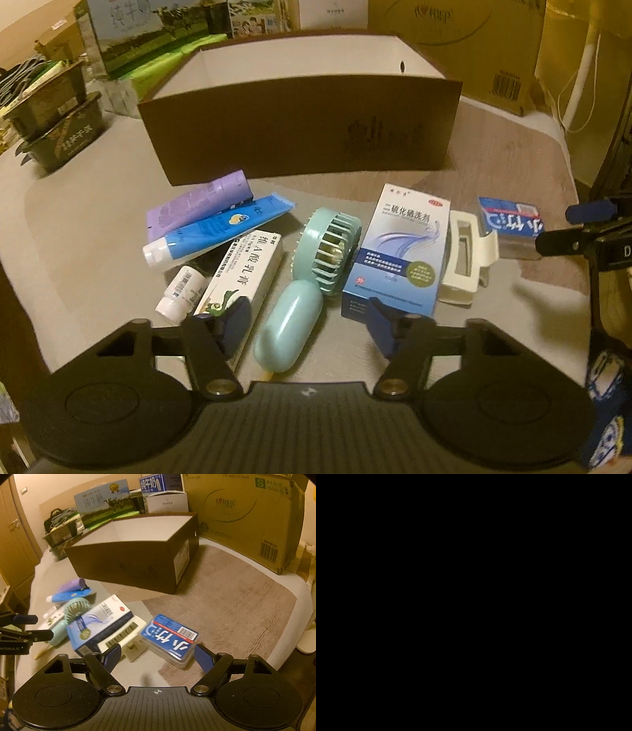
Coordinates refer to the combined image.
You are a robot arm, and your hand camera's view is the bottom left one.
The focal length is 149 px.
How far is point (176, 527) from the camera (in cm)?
41.5
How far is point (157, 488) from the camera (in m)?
0.468
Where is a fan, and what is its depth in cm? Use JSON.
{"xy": [73, 614], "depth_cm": 25.1}
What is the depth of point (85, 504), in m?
0.502
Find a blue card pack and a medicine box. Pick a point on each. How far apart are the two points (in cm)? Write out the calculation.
Blue card pack: at (170, 638), depth ≈ 20.6 cm
Medicine box: at (101, 624), depth ≈ 23.2 cm
Offset across the image ≈ 11.2 cm
Depth offset = 23.2 − 20.6 = 2.6 cm
Distance = √(offset across the image² + depth offset²) = √(11.2² + 2.6²) = 11.5 cm
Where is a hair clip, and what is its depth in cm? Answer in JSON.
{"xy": [124, 634], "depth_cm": 23.1}
